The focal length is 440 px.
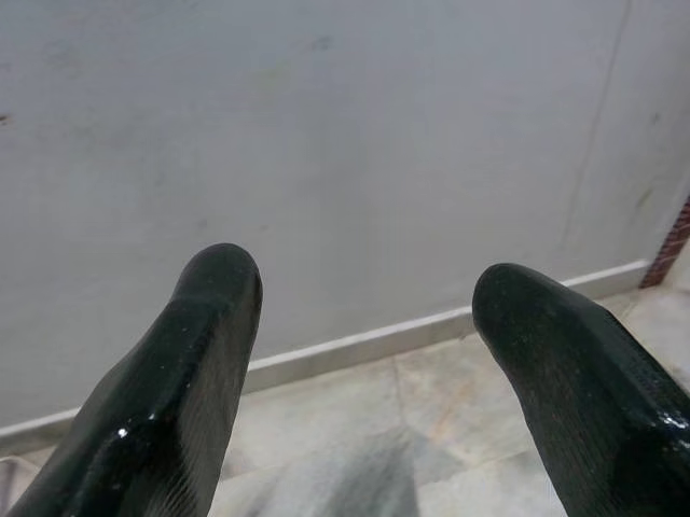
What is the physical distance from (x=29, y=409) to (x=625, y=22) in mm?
1294

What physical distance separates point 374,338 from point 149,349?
0.929 metres

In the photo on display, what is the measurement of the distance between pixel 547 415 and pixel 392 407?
89.9 centimetres

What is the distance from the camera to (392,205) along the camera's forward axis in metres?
0.796

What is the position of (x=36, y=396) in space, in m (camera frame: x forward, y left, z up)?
(0.847, 0.608, -0.269)

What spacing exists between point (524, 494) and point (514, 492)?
0.017 m

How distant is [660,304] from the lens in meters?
1.080

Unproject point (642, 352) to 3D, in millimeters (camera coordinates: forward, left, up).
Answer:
(66, -44, -14)

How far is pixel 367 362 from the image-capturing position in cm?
101.3

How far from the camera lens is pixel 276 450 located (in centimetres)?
88.0

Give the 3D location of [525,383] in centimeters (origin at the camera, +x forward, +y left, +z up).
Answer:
(8.5, -3.5, -2.5)

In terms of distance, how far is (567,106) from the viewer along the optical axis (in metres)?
0.775

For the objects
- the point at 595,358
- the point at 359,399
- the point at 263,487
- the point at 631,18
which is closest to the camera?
the point at 595,358

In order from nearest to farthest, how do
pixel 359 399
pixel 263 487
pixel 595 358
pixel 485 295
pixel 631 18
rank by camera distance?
pixel 595 358 → pixel 485 295 → pixel 631 18 → pixel 263 487 → pixel 359 399

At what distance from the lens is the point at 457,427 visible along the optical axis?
891 mm

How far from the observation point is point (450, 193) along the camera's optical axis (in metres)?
0.810

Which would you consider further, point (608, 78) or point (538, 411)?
point (608, 78)

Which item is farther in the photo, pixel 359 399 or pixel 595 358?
pixel 359 399

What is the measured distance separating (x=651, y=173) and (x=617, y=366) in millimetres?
1034

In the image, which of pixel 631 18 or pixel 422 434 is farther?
pixel 422 434

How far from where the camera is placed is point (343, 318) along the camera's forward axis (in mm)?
927

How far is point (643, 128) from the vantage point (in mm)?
828

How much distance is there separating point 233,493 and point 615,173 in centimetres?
97.7
